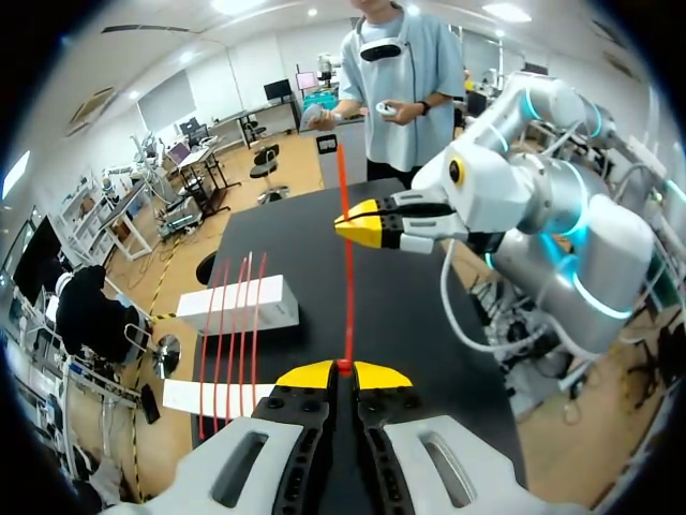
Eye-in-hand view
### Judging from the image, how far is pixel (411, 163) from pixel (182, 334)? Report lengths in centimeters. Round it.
191 cm.

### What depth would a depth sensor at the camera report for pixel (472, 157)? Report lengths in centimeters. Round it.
16 cm.

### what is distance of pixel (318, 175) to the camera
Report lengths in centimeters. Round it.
267 cm.

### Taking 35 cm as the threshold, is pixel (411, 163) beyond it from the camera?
Yes.

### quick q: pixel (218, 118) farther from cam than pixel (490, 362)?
Yes.

